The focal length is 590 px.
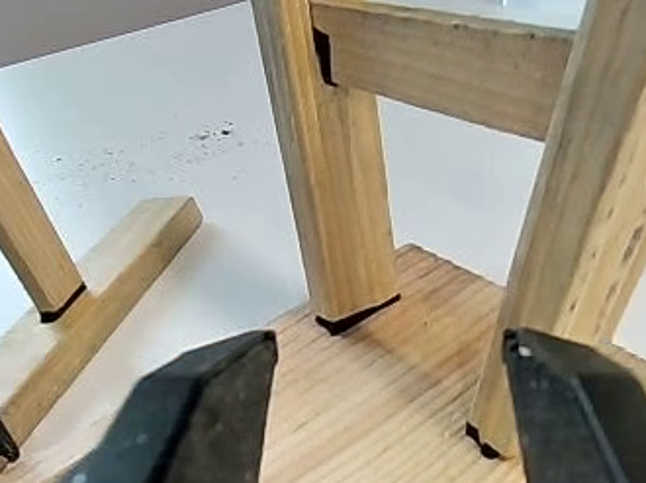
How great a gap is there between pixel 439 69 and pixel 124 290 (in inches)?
8.77

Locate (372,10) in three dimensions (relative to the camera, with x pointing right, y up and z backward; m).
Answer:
(0.015, 0.063, -0.172)

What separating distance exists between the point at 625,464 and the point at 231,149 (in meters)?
0.439

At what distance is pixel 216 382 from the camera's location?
0.259ft

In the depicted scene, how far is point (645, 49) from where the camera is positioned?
3.98 inches

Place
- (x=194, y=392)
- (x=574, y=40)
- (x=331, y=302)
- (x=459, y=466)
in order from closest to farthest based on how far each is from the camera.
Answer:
(x=194, y=392)
(x=574, y=40)
(x=459, y=466)
(x=331, y=302)

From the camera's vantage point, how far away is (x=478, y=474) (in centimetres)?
16.4

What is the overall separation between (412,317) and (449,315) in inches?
0.58

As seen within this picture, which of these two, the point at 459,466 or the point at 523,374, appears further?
the point at 459,466

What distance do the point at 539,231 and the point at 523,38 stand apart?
43 mm

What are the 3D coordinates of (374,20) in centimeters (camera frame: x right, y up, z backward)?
(1.5, 6.1, -17.2)

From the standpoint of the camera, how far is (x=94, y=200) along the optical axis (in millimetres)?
443

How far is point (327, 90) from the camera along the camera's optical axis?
7.92 inches

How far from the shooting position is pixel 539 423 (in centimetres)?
7.8

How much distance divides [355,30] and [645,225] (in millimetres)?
100

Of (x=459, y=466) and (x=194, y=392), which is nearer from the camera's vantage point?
(x=194, y=392)

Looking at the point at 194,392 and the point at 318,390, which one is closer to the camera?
the point at 194,392

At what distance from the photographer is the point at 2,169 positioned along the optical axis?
0.911 ft

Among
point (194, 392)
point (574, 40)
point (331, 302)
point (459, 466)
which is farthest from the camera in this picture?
point (331, 302)

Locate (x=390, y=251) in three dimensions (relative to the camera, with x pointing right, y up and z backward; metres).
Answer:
(0.026, -0.004, -0.232)

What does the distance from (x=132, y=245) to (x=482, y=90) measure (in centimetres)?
24.9

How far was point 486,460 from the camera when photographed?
0.167 metres

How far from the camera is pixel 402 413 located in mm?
191
